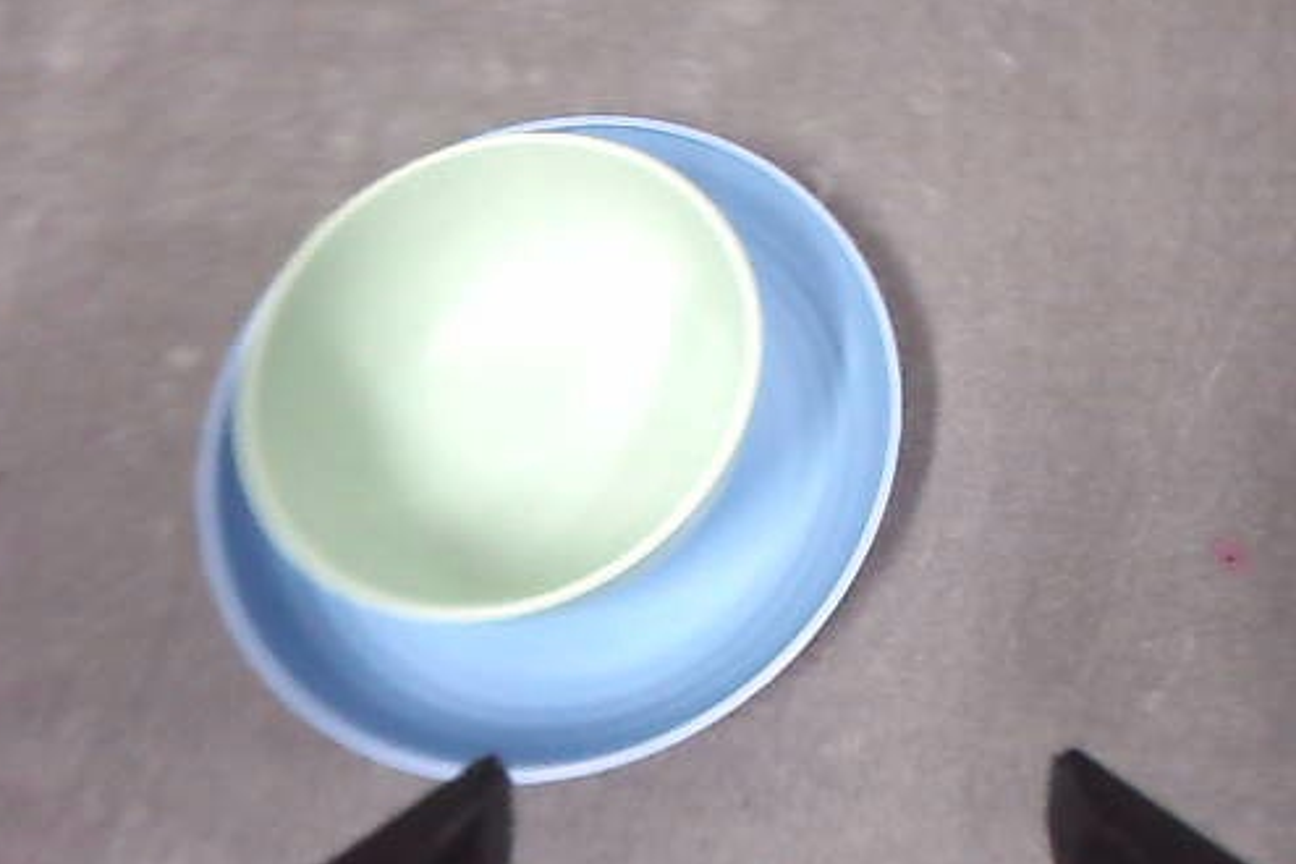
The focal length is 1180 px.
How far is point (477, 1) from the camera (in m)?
0.42
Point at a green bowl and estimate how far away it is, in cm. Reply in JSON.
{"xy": [501, 367], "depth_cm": 36.8}
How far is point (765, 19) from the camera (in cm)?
40.0
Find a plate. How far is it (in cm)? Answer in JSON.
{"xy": [587, 684], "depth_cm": 32.6}
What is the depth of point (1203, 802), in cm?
29.6
